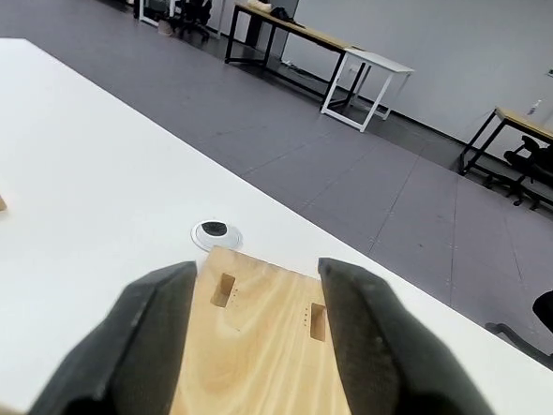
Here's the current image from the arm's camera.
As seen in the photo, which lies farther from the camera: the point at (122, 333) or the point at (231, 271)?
The point at (231, 271).
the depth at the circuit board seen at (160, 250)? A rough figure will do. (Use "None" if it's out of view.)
None
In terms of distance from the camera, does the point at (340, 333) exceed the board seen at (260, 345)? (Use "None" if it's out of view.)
Nope.
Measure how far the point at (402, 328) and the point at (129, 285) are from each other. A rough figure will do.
0.07 meters.
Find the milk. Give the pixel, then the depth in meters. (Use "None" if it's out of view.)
None
